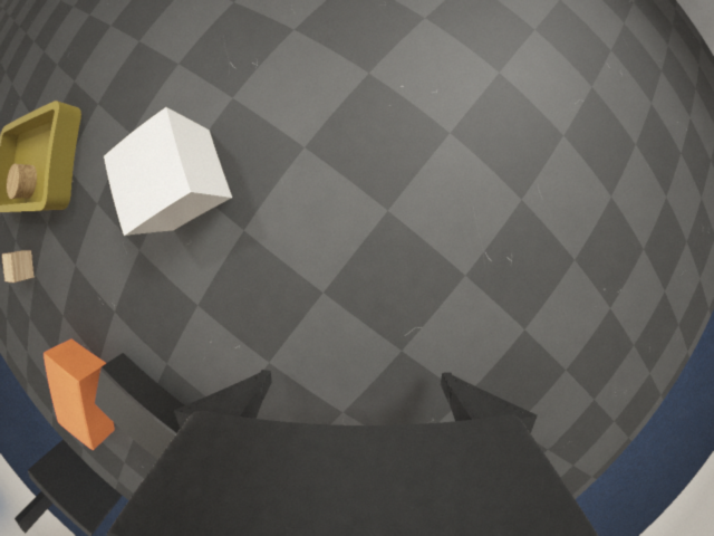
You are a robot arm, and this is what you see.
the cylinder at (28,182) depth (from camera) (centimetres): 13.2
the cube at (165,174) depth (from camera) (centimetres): 10.4
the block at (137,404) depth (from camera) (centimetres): 14.0
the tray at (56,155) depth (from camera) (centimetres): 12.3
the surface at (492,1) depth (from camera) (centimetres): 12.4
